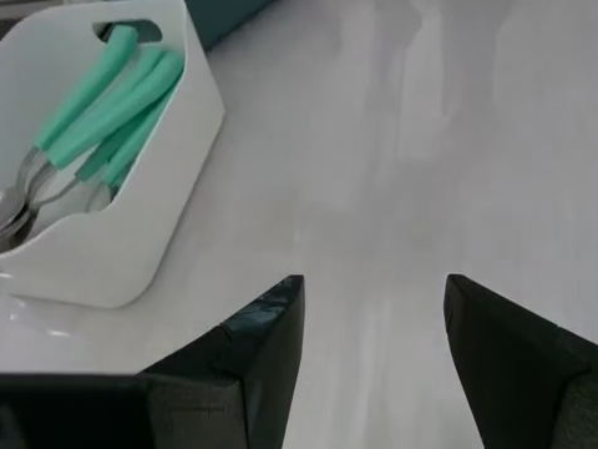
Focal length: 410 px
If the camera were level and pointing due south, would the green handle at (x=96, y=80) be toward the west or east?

east

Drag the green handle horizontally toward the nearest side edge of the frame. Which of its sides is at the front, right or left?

left

